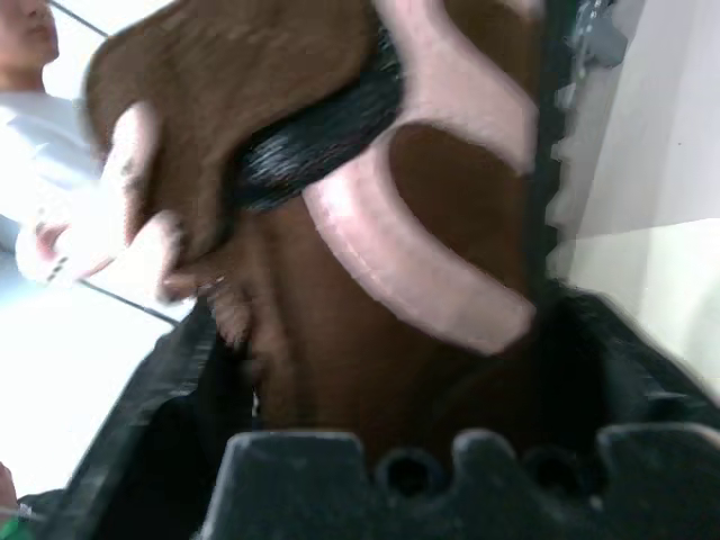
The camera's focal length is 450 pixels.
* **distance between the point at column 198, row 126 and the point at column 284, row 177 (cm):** 2.1
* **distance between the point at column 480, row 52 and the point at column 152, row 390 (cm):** 7.3
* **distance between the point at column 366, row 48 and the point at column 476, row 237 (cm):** 3.6
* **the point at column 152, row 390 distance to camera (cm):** 6.0
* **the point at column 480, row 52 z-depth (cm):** 7.4
